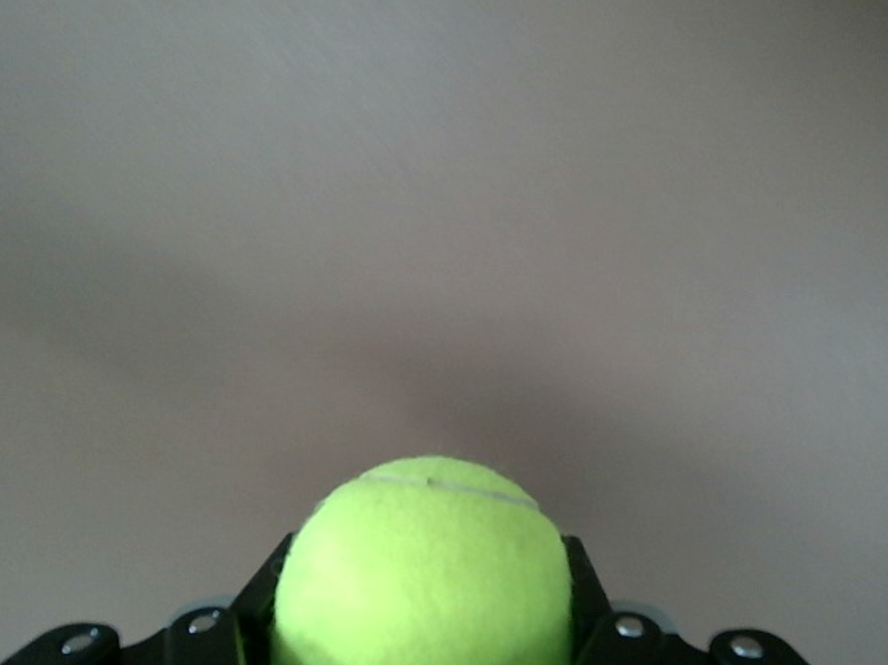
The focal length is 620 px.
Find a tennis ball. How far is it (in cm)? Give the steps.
Location: (422, 593)
Endpoints: (278, 588), (569, 588)
Size in the image = 569 - 278 = 291 px
Actual size ≈ 6.1 cm
Depth = focal length * actual size / size in the image = 620 * 6.1 / 291 = 13.0 cm
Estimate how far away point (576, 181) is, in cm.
30.3
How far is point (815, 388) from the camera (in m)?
0.325
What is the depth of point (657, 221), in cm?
30.8
